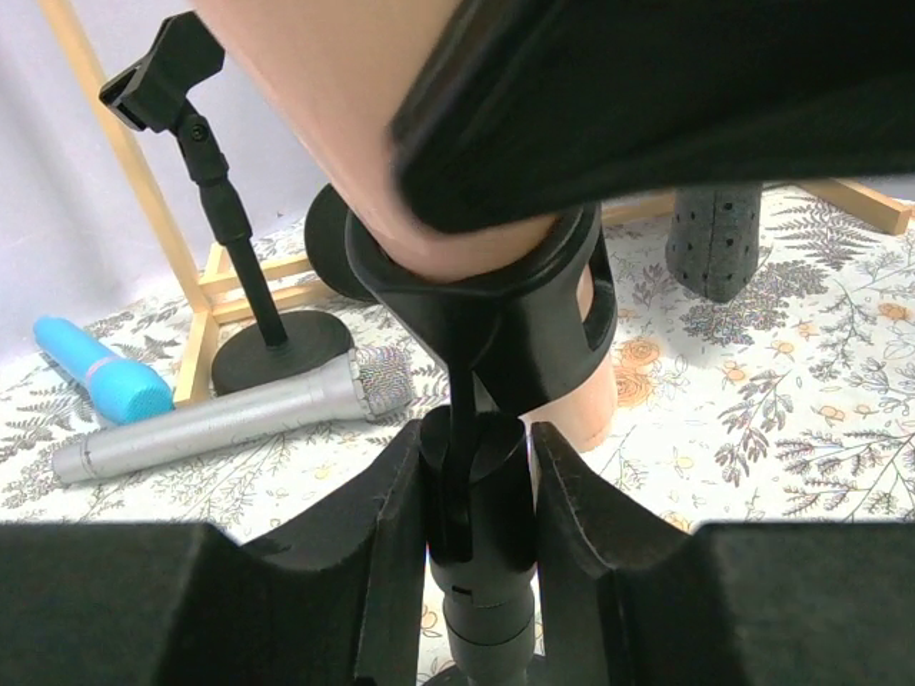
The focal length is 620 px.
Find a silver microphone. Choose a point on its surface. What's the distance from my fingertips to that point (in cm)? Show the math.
Where the fingertips would meet: at (485, 427), depth ≈ 14.9 cm
Silver microphone: at (359, 386), depth ≈ 39.0 cm
Ahead = object depth − fingertip depth = 39.0 − 14.9 = 24.1 cm
Right of the fingertips ≈ -8.4 cm
Down from the fingertips ≈ 0.5 cm
Total distance = √(ahead² + right² + down²) = √(24.1² + (-8.4)² + 0.5²) = 25.5 cm
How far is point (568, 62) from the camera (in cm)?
5.6
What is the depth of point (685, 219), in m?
0.39
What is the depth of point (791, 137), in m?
0.06
